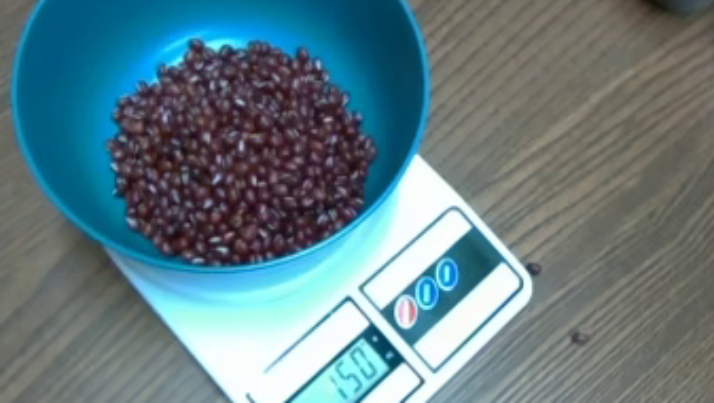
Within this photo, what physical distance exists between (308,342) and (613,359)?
0.525 ft

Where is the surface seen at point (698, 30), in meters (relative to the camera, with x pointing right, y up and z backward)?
(0.214, 0.107, -0.435)

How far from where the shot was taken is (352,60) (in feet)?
1.133

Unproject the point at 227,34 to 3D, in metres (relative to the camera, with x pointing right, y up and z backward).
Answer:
(-0.065, 0.084, -0.357)

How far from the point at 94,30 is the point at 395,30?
13.6 cm

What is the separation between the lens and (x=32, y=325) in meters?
0.339

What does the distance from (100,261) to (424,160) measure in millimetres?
181

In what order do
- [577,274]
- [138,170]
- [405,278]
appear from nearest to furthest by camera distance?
1. [138,170]
2. [405,278]
3. [577,274]

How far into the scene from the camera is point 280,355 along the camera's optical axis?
0.319 m

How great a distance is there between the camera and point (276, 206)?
1.008 feet

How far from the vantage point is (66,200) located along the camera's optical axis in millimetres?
270

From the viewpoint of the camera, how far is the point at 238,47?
0.358 meters

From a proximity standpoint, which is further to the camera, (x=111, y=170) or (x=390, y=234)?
(x=390, y=234)

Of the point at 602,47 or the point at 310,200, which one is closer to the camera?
the point at 310,200

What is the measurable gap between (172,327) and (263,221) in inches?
2.80

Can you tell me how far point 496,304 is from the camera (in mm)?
343

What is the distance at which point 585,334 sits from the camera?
0.355 meters

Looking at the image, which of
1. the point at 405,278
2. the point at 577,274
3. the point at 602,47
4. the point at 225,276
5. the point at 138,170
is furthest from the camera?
the point at 602,47

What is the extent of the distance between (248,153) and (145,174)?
49 millimetres

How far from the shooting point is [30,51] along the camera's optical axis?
0.281 meters

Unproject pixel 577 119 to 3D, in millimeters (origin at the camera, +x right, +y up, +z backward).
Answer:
(129, 47, -405)

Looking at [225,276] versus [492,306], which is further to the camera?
[492,306]

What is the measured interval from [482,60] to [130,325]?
0.817 feet
